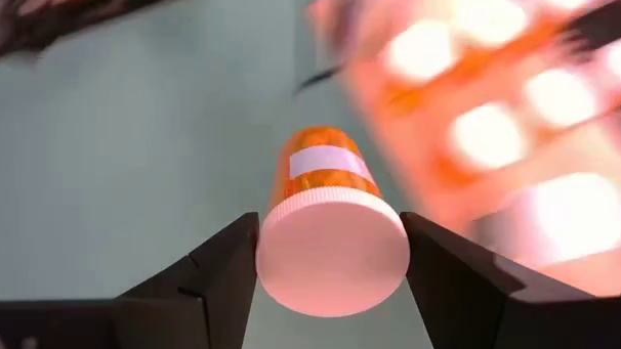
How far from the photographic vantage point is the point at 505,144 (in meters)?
0.214

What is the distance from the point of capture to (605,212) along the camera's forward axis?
0.182 metres

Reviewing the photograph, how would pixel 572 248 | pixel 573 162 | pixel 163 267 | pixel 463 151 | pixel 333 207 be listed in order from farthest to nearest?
pixel 163 267 > pixel 573 162 > pixel 463 151 > pixel 572 248 > pixel 333 207

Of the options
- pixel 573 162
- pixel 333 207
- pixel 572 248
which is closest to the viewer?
pixel 333 207

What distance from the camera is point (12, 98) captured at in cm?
46.6

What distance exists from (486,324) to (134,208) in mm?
440

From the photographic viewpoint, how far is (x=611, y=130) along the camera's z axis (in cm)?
29.1

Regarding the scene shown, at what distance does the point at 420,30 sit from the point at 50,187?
476 mm

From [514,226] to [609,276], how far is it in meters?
0.113

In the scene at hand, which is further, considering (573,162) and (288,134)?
(288,134)

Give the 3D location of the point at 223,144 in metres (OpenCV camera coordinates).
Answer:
(-0.117, -0.040, 0.448)

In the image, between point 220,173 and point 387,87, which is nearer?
point 387,87

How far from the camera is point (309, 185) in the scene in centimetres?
9.3

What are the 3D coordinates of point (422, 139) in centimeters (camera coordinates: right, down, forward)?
(9.8, -3.0, 29.1)

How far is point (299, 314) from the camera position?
0.383 m

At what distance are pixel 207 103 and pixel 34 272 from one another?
0.979 ft

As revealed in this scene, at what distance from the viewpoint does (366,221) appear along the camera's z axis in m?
0.089

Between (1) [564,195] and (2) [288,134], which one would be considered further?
(2) [288,134]

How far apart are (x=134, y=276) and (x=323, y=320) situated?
0.231 m

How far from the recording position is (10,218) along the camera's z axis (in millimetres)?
414

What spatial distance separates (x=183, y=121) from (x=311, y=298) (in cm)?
41.5

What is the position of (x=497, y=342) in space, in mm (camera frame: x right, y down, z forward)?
(35, 31, 62)

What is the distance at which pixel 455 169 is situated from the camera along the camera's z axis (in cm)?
25.4
